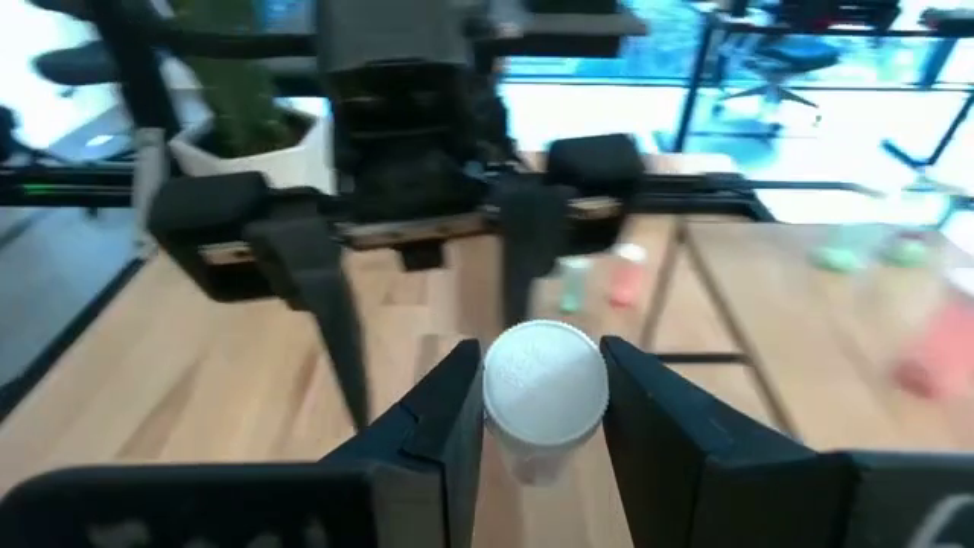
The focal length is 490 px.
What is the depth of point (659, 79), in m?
3.53
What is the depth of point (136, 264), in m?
0.54
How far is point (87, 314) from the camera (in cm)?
47.4
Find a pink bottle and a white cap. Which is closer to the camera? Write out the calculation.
Pink bottle: at (633, 274), depth ≈ 48.8 cm
White cap: at (545, 375), depth ≈ 9.4 cm
Compare the depths: 9.4 < 48.8
Answer: white cap
